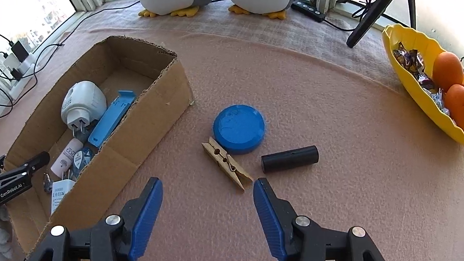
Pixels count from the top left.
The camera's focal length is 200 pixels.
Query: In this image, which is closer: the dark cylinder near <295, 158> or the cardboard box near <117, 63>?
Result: The dark cylinder
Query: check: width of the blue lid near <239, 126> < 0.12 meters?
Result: Yep
